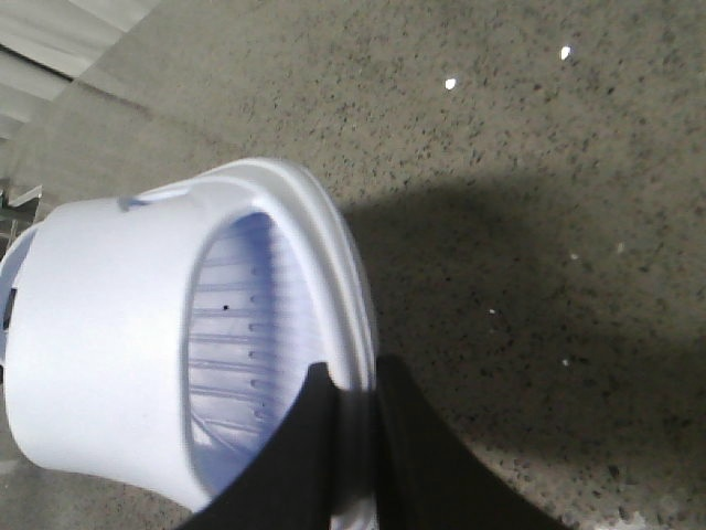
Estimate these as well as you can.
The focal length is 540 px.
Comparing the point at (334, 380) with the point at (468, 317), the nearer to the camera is the point at (334, 380).
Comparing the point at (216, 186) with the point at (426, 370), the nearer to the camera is the point at (216, 186).
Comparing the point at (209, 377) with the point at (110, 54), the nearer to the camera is the point at (209, 377).
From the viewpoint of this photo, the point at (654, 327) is 0.169 m away.
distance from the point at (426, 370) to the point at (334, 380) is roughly 0.132 m
